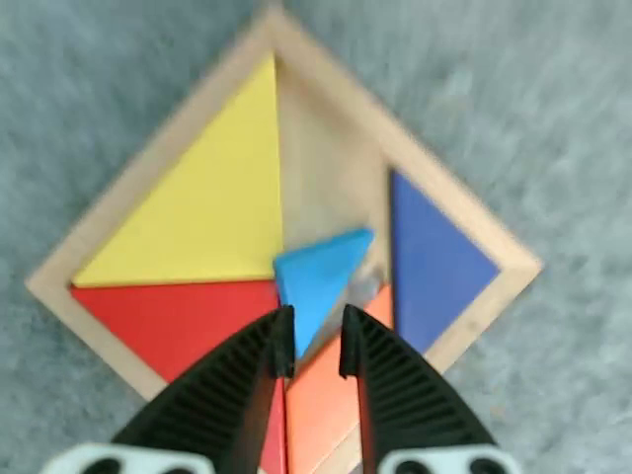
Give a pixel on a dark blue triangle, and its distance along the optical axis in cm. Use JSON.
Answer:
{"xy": [429, 261], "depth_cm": 14.6}

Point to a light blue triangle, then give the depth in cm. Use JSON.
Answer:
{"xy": [316, 271], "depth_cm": 14.7}

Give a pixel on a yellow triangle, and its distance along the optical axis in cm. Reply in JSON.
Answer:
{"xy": [206, 212], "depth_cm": 14.3}

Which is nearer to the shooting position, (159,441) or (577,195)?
(159,441)

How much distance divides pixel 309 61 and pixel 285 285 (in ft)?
0.237

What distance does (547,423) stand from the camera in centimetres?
15.7

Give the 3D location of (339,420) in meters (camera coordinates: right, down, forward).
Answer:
(0.004, 0.061, 0.150)

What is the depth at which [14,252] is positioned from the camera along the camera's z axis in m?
0.153

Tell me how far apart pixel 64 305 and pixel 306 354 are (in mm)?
80

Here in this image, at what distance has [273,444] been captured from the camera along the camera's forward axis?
0.488ft

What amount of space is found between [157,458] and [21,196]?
122 mm

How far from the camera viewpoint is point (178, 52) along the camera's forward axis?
5.94 inches

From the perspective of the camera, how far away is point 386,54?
15.1 cm

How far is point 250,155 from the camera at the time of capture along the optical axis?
0.143m

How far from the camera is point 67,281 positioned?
0.144 m

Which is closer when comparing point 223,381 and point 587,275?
point 223,381

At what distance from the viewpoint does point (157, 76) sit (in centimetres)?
15.1

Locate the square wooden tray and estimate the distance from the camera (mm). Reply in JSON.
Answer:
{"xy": [326, 69], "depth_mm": 143}

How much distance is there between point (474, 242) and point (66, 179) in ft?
0.455

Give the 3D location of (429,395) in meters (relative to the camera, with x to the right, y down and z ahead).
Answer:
(0.020, 0.032, 0.090)

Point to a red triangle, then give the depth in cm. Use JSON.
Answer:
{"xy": [178, 321], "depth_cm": 14.3}

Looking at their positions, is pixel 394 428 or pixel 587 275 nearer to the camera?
pixel 394 428
